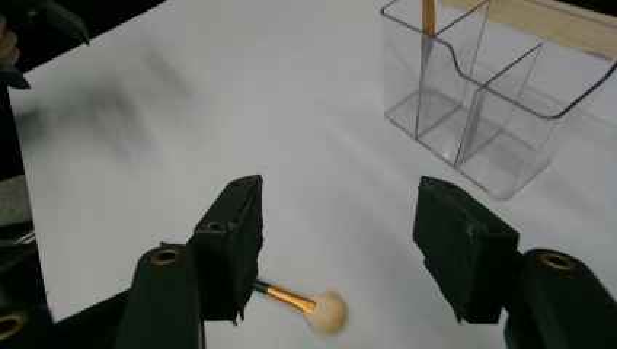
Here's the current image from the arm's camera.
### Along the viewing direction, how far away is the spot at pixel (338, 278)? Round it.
approximately 0.22 meters

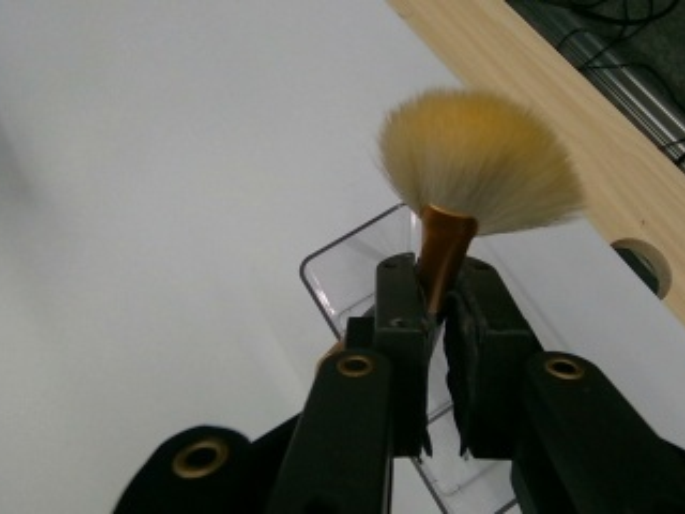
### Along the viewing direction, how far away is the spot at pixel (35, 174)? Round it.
approximately 0.37 meters

